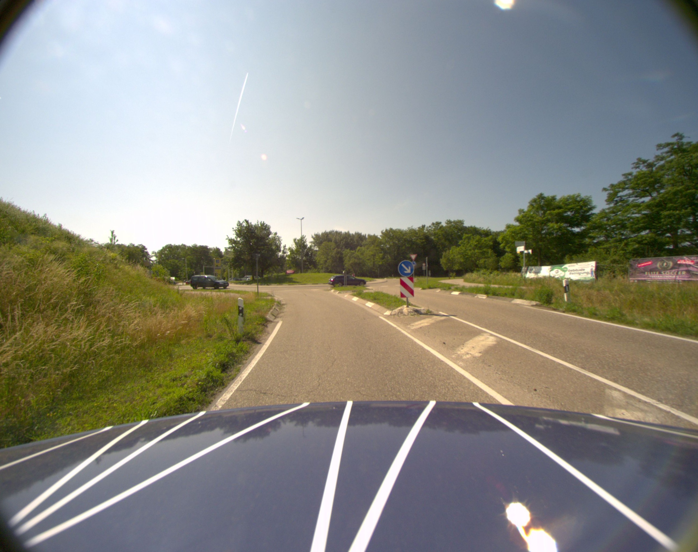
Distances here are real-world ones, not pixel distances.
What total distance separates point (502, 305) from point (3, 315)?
1486cm

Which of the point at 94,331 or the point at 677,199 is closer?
the point at 94,331

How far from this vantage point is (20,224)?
27.9ft

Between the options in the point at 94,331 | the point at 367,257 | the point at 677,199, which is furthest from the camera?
the point at 367,257

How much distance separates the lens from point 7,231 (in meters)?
7.57

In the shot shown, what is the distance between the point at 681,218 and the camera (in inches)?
1207

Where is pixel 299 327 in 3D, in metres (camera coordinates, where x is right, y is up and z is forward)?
(-1.67, -1.60, 8.01)

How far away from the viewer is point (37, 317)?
206 inches

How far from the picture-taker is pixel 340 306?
498 inches

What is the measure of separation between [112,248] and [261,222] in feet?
86.5

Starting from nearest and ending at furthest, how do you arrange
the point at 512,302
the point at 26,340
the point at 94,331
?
1. the point at 26,340
2. the point at 94,331
3. the point at 512,302

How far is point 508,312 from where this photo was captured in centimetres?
905

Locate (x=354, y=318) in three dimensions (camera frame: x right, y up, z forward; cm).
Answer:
(18, -154, 962)

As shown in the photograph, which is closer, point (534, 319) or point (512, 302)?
point (534, 319)

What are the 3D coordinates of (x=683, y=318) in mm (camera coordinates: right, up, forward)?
(9998, -1196, 7357)

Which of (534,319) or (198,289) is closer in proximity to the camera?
(534,319)

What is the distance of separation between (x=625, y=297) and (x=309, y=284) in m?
28.4

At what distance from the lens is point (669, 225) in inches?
1230

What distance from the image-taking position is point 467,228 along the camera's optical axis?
7786 cm

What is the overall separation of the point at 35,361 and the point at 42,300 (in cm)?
262

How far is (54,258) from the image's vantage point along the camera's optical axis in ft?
28.0

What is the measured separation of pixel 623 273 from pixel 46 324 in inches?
1093

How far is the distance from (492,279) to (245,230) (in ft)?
112
